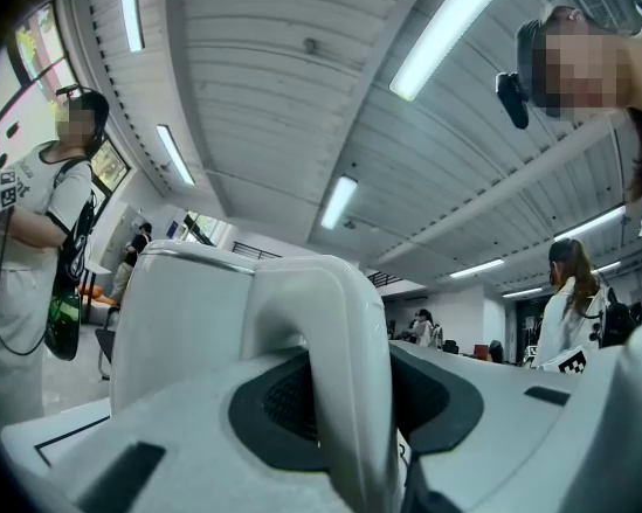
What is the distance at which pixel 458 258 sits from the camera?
3.157 m

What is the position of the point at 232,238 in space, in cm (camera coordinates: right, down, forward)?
(-283.1, -54.5, 541.3)

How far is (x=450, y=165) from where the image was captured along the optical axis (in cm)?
153.0

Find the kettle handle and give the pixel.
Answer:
[342,386]

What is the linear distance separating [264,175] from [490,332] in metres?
6.591

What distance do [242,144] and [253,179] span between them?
0.693 m

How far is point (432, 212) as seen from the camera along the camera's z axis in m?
2.317

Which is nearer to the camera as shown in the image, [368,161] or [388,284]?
[368,161]

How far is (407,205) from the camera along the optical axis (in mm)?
2372

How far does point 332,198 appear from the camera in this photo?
2.141 metres

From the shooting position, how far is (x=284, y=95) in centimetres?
138.5

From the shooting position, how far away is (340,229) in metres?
3.557

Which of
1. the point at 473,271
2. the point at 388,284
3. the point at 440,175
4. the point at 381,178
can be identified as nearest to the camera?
the point at 440,175

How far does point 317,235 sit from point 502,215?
140.68 inches

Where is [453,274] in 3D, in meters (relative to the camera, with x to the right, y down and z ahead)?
(2.776, 0.388, 3.109)

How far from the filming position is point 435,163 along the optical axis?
62.44 inches

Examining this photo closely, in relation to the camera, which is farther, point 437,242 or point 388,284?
point 388,284

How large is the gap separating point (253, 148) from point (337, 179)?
1235 millimetres
